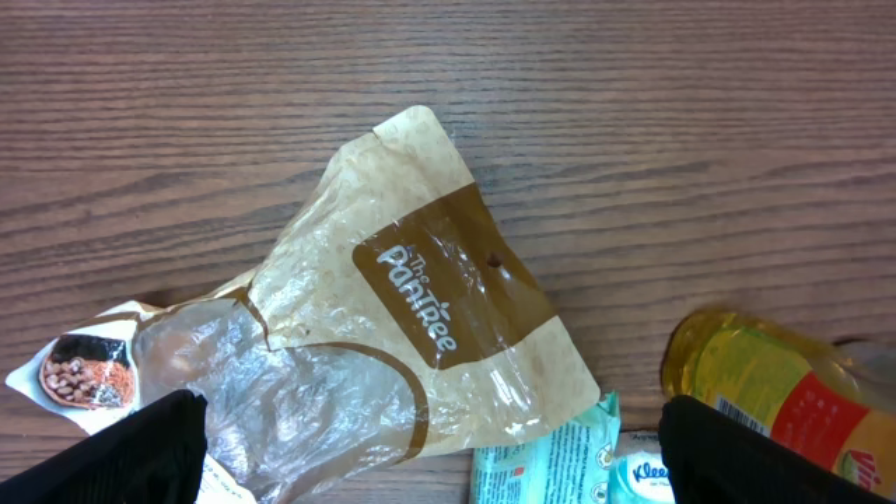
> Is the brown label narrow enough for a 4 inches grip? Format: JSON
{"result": true}
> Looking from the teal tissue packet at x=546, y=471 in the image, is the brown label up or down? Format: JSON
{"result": "up"}
